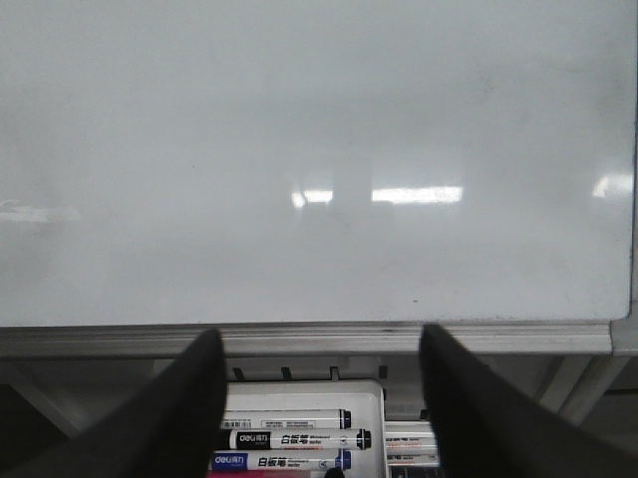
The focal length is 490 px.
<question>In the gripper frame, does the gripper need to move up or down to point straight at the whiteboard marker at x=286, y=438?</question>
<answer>In gripper coordinates, pointing straight at the whiteboard marker at x=286, y=438 requires the gripper to move down.</answer>
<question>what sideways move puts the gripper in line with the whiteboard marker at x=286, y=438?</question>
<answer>The left-right offset of the whiteboard marker at x=286, y=438 with respect to the end effector is 2.7 cm to the left.</answer>
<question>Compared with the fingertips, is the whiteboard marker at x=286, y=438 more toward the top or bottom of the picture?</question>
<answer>The whiteboard marker at x=286, y=438 is closer to the bottom edge than the fingertips.</answer>
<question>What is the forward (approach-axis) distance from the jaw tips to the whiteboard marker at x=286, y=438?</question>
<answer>The axial distance from the jaws to the whiteboard marker at x=286, y=438 is 20.9 cm.</answer>
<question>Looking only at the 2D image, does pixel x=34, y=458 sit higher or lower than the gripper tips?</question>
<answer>In the 2D image, pixel x=34, y=458 appears lower than the gripper tips.</answer>
